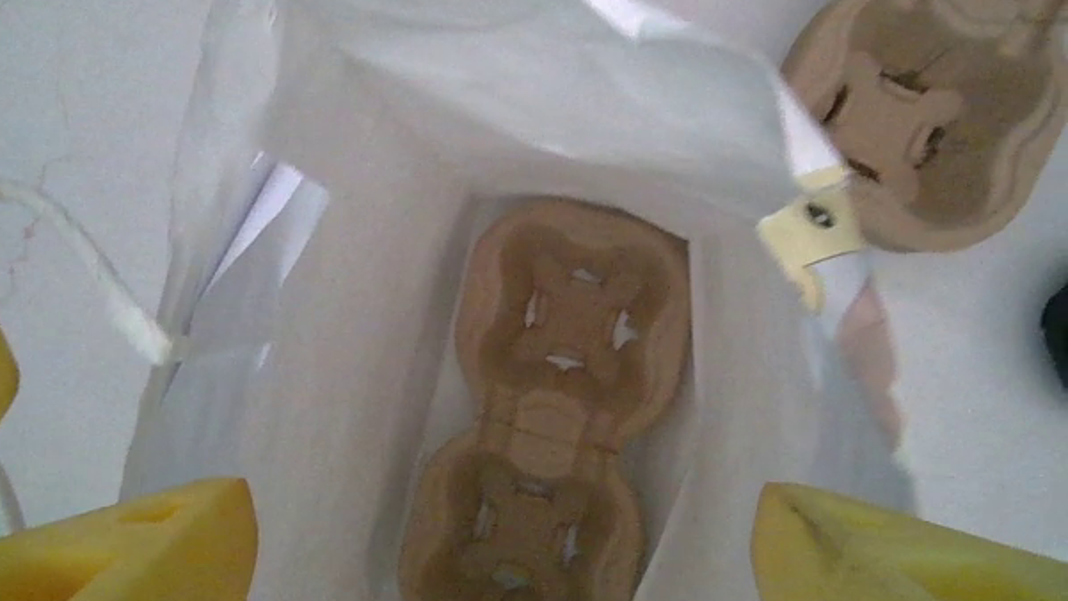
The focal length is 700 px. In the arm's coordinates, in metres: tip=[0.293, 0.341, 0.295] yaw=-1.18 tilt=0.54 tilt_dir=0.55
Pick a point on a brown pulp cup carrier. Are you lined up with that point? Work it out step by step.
Brown pulp cup carrier: at (525, 539)
Where the gripper would land: (551, 362)
Gap right in the image ~ -0.013 m
Gap up in the image ~ -0.088 m
Image right, in the arm's axes = (cos(yaw), sin(yaw)) = (cos(-1.18), sin(-1.18)) = (0.381, -0.925)
Image up, in the arm's axes = (-sin(yaw), cos(yaw)) = (0.925, 0.381)
Move = gap right * image right + gap up * image up = -0.013 * (0.381, -0.925) + (-0.088) * (0.925, 0.381) = (-0.086, -0.022) m
Target = tip + move = (0.293, 0.341) + (-0.086, -0.022) = (0.207, 0.319) m
Length of the move = sqrt((-0.086)**2 + (-0.022)**2) = 0.089 m
Lined up (within 0.02 m)? 0.089 >= 0.02, so no
